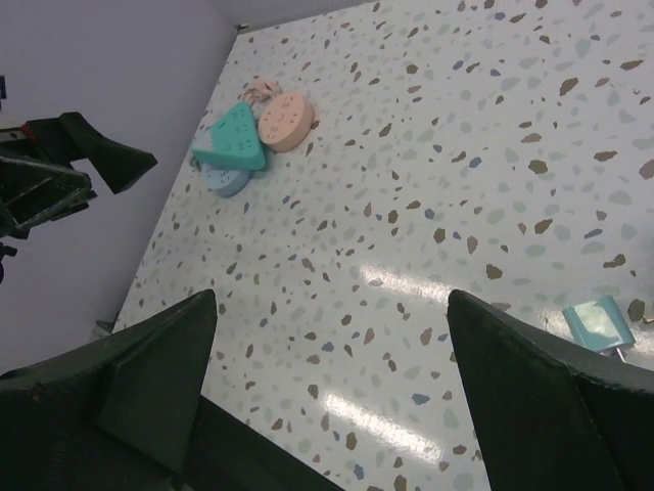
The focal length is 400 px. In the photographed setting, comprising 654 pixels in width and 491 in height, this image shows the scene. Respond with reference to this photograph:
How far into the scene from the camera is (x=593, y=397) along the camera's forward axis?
0.216 feet

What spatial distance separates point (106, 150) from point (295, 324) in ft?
1.014

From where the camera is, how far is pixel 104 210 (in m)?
0.793

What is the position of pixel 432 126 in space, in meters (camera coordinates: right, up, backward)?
(0.129, 0.166, -0.532)

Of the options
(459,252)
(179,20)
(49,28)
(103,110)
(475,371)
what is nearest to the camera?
(475,371)

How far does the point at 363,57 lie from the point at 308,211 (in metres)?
0.270

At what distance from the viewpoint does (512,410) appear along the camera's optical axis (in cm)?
9.6

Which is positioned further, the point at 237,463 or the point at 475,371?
the point at 237,463

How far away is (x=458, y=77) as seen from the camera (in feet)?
1.751

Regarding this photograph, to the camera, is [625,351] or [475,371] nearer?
[475,371]

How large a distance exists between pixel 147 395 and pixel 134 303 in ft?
2.543

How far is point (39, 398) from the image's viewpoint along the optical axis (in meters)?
0.060

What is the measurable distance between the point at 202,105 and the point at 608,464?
987 mm

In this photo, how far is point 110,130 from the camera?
2.538ft

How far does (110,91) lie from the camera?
29.99 inches

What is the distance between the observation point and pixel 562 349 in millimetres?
88

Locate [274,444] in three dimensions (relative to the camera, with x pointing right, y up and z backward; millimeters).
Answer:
(-77, -245, -509)

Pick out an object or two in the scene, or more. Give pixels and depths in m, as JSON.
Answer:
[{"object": "table", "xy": [332, 297], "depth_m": 0.533}]
